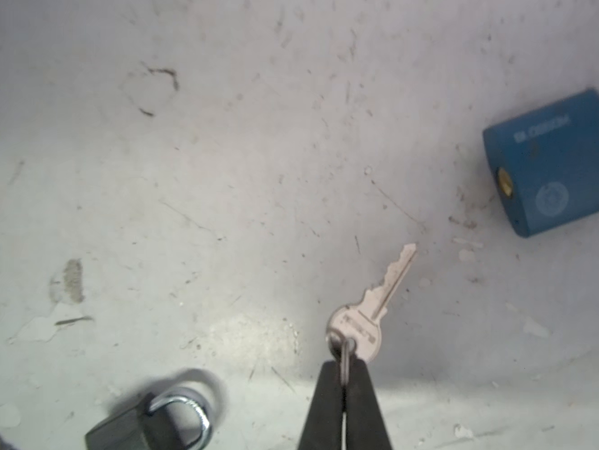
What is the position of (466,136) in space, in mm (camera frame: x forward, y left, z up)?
(104, -62, 31)

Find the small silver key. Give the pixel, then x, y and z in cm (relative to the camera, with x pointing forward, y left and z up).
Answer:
(374,310), at (11.7, -3.0, -3.1)

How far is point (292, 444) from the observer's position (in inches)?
5.25

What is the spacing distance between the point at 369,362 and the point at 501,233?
6.9cm

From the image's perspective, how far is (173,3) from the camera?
4.94 inches

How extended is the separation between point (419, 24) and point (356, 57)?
26mm

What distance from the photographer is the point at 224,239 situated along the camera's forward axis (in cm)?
13.1

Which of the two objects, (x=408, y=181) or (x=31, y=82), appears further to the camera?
(x=31, y=82)

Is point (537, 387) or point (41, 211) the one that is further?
point (41, 211)

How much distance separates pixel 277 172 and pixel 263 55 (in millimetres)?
43

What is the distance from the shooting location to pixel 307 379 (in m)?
0.13

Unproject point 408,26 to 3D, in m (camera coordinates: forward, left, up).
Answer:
(0.105, -0.041, 0.070)

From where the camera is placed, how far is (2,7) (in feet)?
0.47

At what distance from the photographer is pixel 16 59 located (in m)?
0.14

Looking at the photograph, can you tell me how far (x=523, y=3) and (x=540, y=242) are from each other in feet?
0.27

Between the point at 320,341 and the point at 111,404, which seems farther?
the point at 111,404

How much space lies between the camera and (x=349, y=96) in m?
0.11

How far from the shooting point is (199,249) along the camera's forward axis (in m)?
0.13
